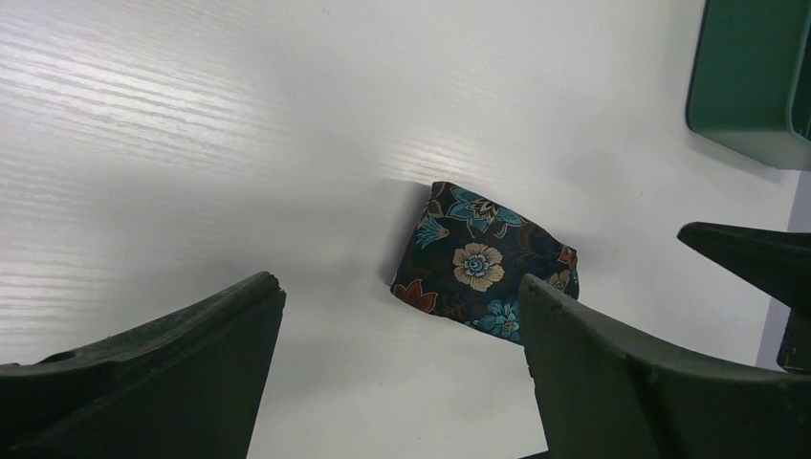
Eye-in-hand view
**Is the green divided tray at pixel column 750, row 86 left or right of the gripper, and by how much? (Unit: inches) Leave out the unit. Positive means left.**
-12.0

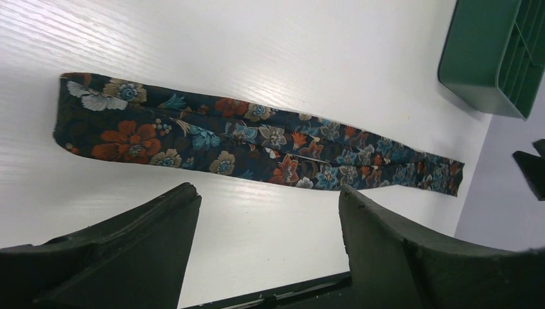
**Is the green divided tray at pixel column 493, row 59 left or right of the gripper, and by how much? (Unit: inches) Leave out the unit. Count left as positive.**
-12.1

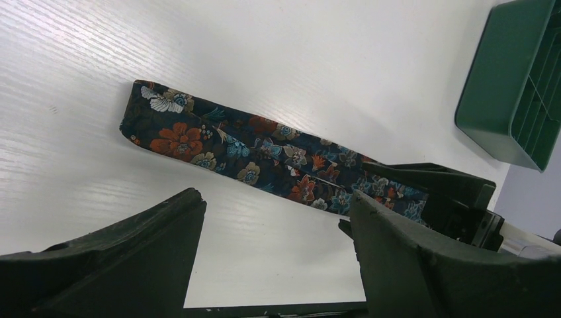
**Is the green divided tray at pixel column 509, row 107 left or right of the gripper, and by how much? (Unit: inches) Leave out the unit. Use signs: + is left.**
-13.2

